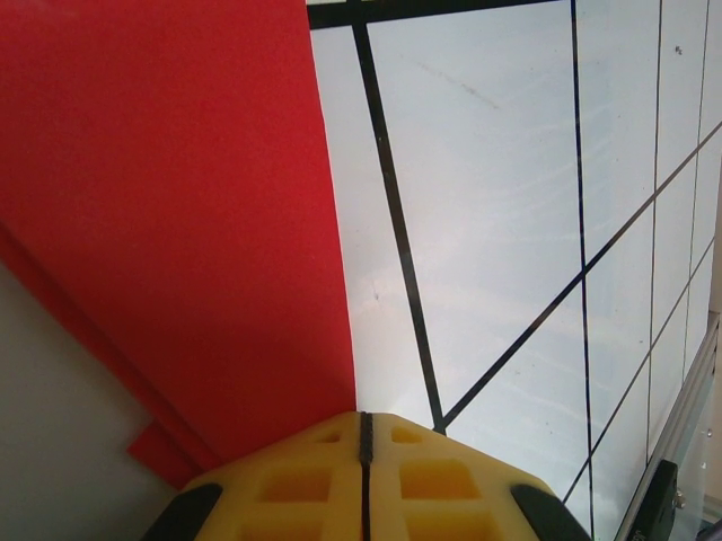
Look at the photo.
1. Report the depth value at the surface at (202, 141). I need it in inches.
I'd estimate 2.5 inches.
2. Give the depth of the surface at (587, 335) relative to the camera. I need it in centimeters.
The surface at (587, 335) sits about 19.2 centimeters away.
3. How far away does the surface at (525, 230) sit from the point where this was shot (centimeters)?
That's 14.0 centimeters.
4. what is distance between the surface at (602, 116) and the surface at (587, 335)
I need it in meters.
Approximately 0.090 meters.
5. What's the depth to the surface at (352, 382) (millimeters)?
Its depth is about 90 millimeters.
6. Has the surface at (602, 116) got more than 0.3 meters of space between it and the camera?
no
